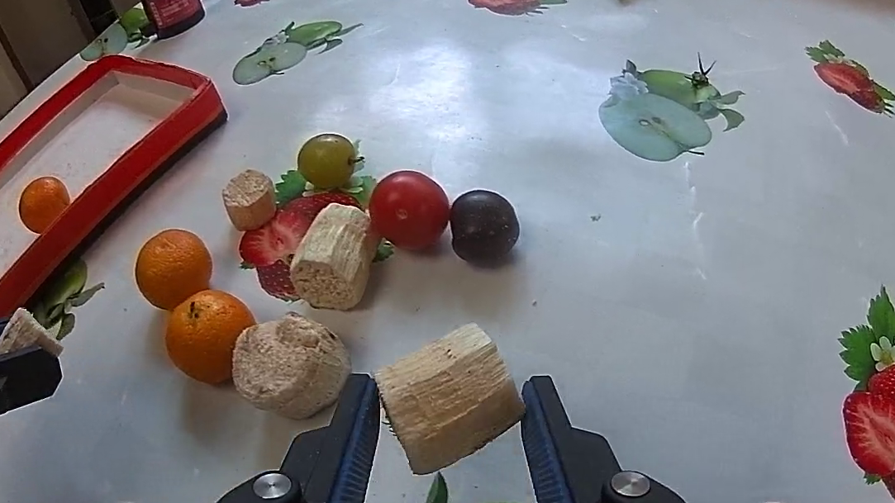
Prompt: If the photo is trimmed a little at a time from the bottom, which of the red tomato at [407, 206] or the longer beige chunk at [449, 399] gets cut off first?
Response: the longer beige chunk

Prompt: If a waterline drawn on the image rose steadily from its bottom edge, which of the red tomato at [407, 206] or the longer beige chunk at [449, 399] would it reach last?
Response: the red tomato

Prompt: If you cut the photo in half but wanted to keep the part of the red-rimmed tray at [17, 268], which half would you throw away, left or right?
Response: right

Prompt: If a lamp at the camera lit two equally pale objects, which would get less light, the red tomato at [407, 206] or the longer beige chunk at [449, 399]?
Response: the red tomato

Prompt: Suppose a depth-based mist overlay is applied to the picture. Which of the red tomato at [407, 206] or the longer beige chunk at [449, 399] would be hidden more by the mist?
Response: the red tomato

